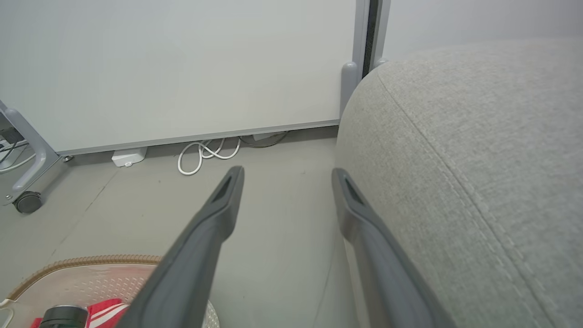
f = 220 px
Q: What's the range from the camera to the pale wall panel at (182,69)?
A: 0.541 m.
Q: What's the range from the camera to the basket at (87,260)?
A: 0.309 m.
Q: What's the range from the camera to pixel (459,207)?
A: 0.122 m.
Q: What's the range from the camera to the seat at (478,136)?
A: 0.139 m.
